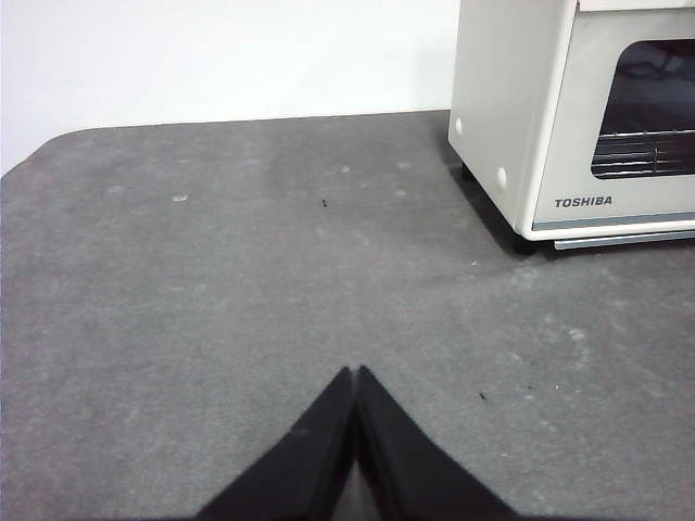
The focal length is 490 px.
**Question:** how far left right up down to get on the cream TOSHIBA oven near [572, 125]
Measure in cm.
**Answer:** Roughly 13.6 cm right and 4.2 cm up.

**Question:** Determine the axial distance between the fingertips and the cream TOSHIBA oven near [572, 125]. Measure in cm.
**Answer:** Roughly 21.9 cm.

